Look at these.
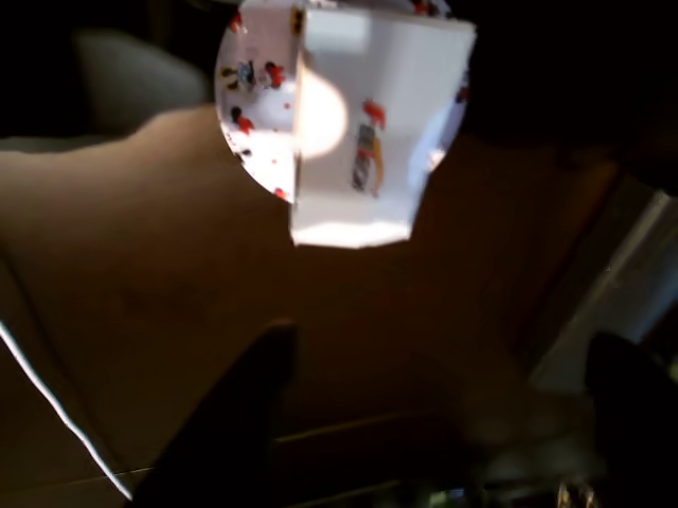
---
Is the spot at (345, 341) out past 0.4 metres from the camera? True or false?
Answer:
false
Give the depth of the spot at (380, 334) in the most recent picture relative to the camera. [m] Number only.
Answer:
0.202
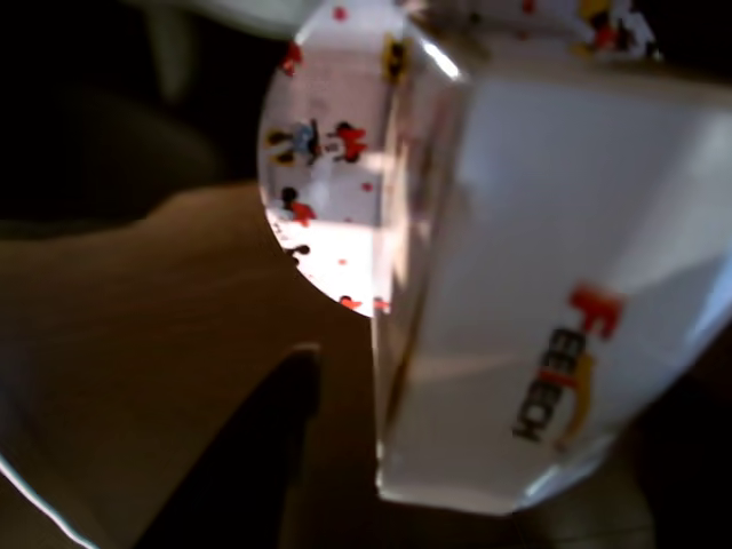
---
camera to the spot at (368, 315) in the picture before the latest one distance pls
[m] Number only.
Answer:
0.195
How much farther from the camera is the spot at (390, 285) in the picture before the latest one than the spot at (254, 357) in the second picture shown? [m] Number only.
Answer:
0.047
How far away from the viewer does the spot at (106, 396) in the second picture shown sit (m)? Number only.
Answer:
0.140
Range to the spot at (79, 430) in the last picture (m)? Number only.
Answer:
0.148
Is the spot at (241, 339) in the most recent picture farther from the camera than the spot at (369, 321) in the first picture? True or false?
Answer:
false
